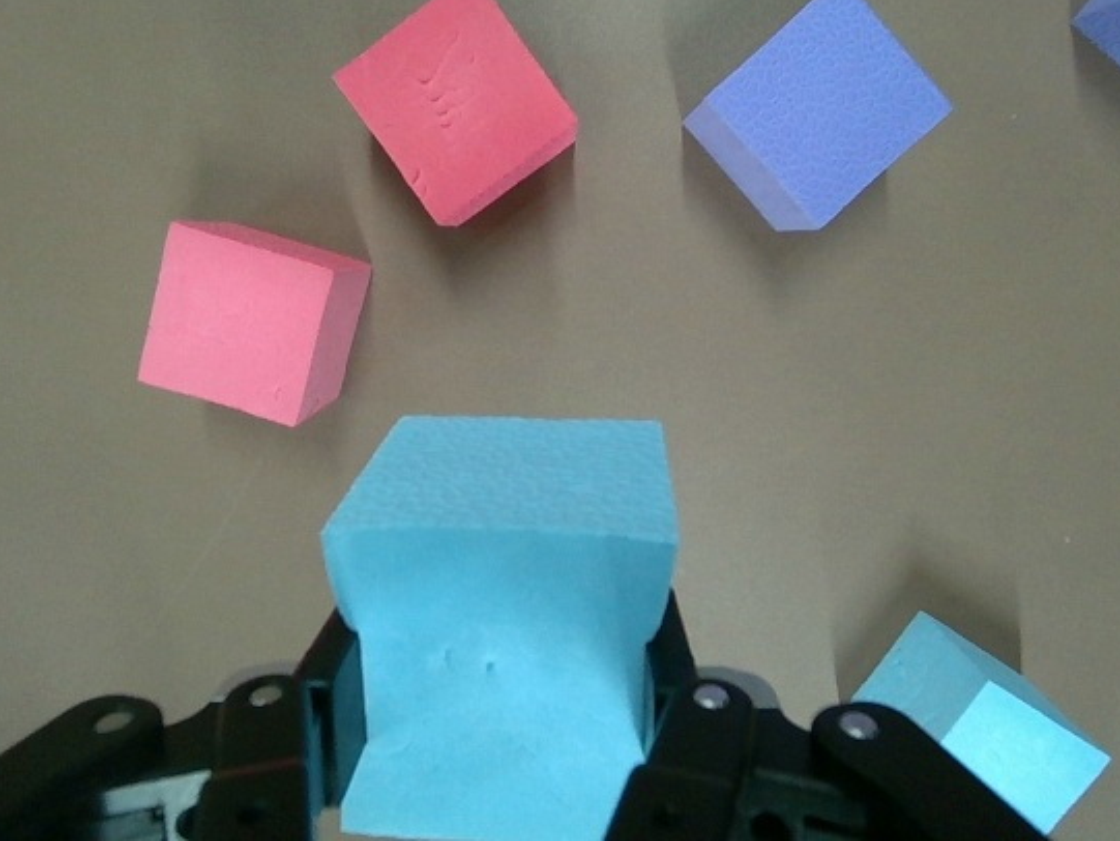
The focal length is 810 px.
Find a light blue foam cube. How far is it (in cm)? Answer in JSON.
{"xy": [974, 705], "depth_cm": 30.3}
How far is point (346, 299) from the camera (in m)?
0.310
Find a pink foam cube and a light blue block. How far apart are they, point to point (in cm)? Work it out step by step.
Pink foam cube: at (454, 96), depth ≈ 26.9 cm
Light blue block: at (499, 552), depth ≈ 13.7 cm
Offset across the image ≈ 12.3 cm
Depth offset = 26.9 - 13.7 = 13.2 cm
Total distance = √(offset across the image² + depth offset²) = √(12.3² + 13.2²) = 18.0 cm
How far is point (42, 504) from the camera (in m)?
0.354
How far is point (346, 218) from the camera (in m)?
0.335
